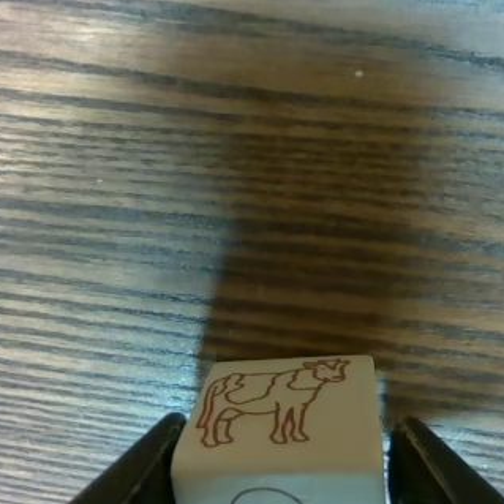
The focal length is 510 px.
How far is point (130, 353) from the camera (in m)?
0.102
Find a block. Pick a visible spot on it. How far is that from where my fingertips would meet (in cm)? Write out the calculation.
Where the fingertips would meet: pixel (286, 443), depth: about 9.5 cm
Block: pixel (280, 447), depth: about 7.6 cm
Ahead = object depth - fingertip depth = 7.6 - 9.5 = -1.9 cm
Right of the fingertips: about -0.1 cm
Down from the fingertips: about -0.6 cm
Total distance = sqrt(ahead^2 + right^2 + down^2) = sqrt((-1.9)^2 + (-0.1)^2 + (-0.6)^2) = 2.0 cm
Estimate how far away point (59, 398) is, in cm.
10.8
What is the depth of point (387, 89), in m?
0.081
